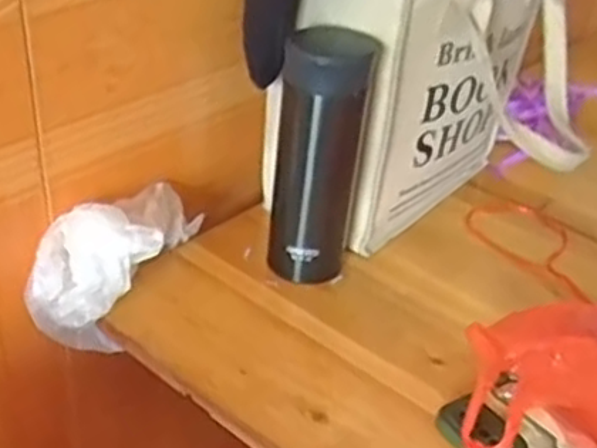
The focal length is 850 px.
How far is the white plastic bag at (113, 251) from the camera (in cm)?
69.2
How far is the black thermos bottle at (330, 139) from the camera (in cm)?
66.8
